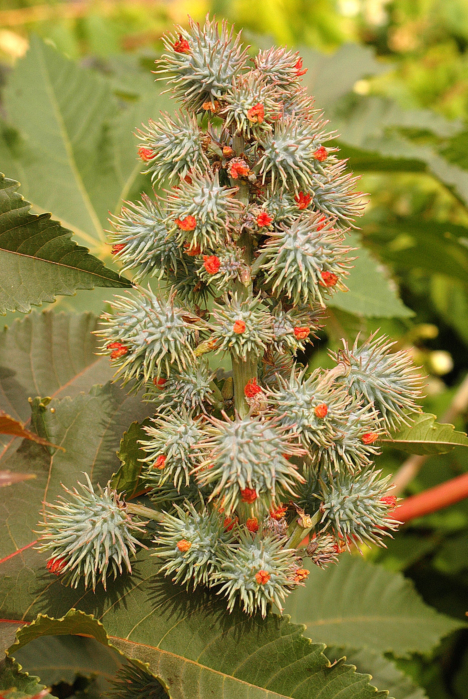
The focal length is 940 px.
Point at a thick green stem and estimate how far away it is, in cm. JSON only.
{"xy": [243, 293], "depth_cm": 24.6}
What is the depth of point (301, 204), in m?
0.24
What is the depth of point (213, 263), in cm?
23.8
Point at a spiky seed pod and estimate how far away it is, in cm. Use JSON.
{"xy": [88, 535], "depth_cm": 23.9}
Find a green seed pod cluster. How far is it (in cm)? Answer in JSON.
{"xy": [239, 340], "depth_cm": 23.6}
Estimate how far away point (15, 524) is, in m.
0.29
